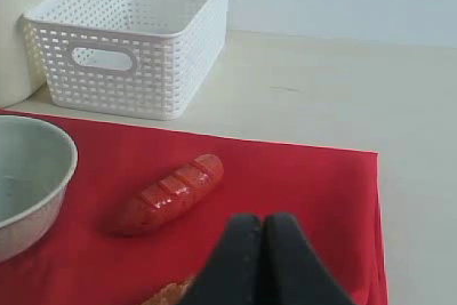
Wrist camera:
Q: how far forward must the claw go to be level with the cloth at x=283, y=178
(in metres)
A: Ignoring sideways offset, the cloth at x=283, y=178 is ahead of the fingertips along the tool axis by 0.281 metres.
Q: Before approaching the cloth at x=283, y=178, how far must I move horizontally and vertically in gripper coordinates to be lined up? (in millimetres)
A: In the end effector's frame, pointing the fingers straight at the cloth at x=283, y=178 calls for a shift of 21 millimetres to the right and 134 millimetres down.
